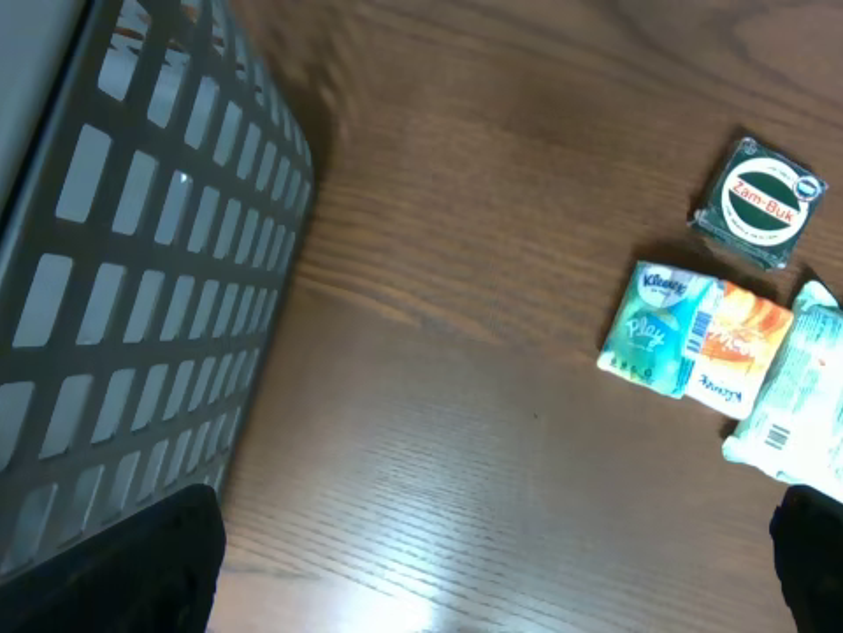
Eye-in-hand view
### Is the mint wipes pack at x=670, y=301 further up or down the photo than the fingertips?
up

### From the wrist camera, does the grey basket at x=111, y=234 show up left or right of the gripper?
left

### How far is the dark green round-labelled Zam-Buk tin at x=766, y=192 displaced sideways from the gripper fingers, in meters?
right 0.173 m

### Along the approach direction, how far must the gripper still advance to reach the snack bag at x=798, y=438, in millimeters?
210 mm

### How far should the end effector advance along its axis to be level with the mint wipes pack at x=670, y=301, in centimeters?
24.1 cm

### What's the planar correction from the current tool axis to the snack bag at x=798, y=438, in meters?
right 0.187 m, down 0.148 m

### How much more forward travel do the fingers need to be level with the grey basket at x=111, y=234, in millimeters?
97 mm

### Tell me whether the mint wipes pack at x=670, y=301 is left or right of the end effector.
right

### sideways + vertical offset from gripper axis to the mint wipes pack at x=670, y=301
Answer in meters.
right 0.106 m, down 0.070 m

